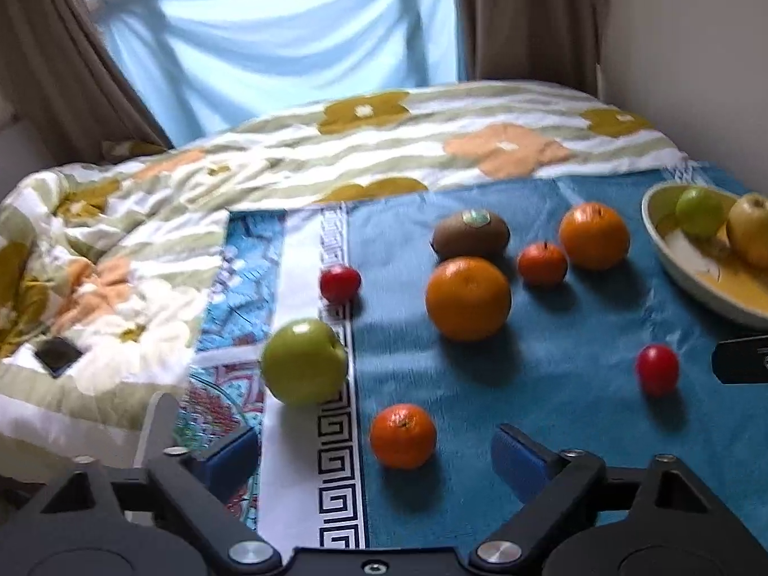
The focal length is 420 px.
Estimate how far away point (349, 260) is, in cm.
37.4
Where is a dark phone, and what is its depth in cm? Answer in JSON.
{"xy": [56, 355], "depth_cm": 65.6}
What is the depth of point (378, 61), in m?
1.381
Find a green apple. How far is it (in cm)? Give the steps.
Pixel: (304, 361)
Edge pixels: (260, 368), (347, 356)
Size in pixels = sqrt((347 - 260)**2 + (368 - 356)**2) = 88 px
Physical size ~ 5.5 cm
Depth = focal length * physical size / size in pixels = 420 * 5.5 / 88 = 26.2 cm
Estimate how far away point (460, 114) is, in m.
1.023
